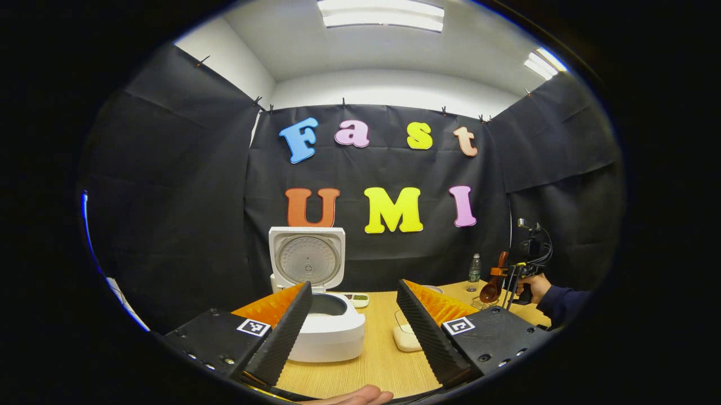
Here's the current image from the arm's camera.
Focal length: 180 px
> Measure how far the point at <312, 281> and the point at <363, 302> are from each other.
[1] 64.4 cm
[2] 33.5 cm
[2] 33.5 cm
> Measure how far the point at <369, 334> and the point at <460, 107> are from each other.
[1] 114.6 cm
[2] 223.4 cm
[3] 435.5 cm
[2] 223.4 cm
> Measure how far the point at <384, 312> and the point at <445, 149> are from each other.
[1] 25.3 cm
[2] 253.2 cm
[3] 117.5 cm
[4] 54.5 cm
[3] 117.5 cm
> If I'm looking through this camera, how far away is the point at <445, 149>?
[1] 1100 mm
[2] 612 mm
[1] 1100 mm
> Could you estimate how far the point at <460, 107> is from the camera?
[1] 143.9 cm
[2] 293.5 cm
[1] 143.9 cm
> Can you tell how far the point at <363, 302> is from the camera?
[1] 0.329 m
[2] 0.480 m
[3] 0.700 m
[3] 0.700 m
